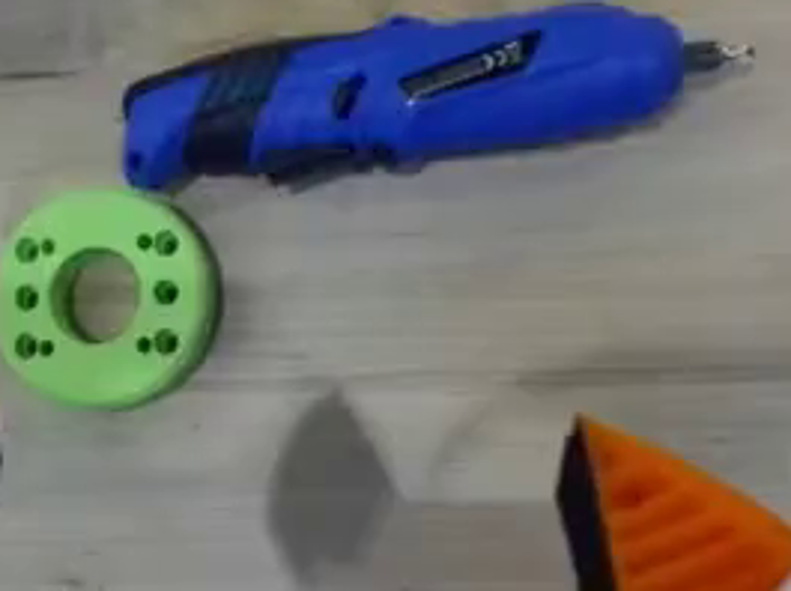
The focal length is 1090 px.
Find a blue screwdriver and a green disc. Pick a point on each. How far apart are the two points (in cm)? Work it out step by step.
Blue screwdriver: at (404, 94), depth ≈ 38.4 cm
Green disc: at (114, 374), depth ≈ 42.0 cm
Gap in the image plane ≈ 14.5 cm
Depth gap = 42.0 - 38.4 = 3.6 cm
Total distance = √(gap in the image plane² + depth gap²) = √(14.5² + 3.6²) = 14.9 cm
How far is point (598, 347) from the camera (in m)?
0.403
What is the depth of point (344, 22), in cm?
43.3
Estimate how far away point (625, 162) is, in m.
0.406
